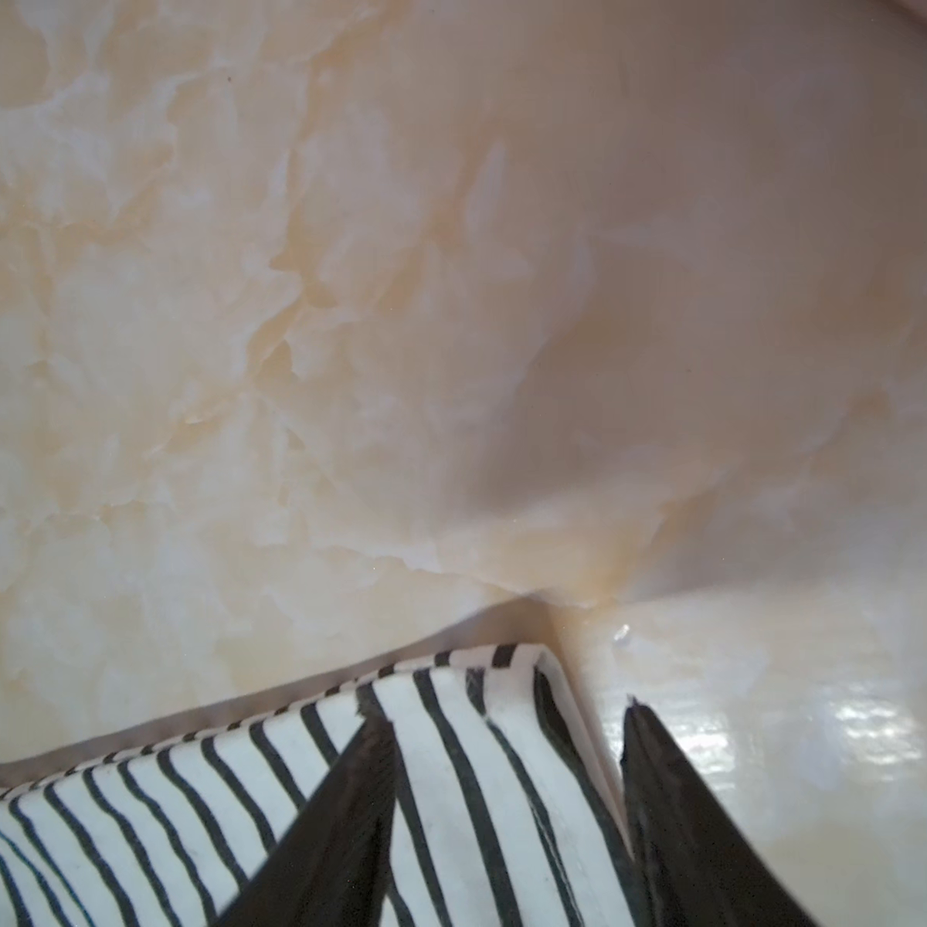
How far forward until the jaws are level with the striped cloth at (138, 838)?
~40mm.

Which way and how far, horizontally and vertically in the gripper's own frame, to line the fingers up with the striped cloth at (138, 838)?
Left by 123mm, then down by 104mm.

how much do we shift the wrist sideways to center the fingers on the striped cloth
Left by 123mm.

